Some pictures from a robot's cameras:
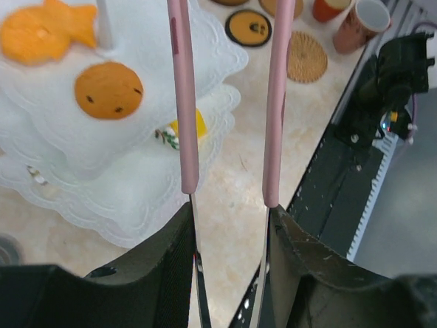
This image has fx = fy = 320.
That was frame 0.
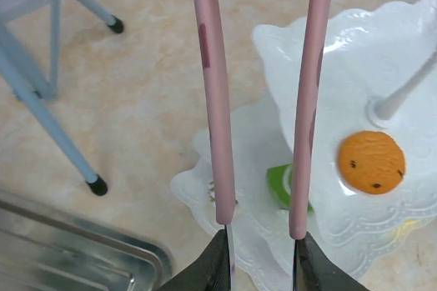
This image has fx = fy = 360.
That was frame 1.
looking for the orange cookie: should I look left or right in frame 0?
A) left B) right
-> A
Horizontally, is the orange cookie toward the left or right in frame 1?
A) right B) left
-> A
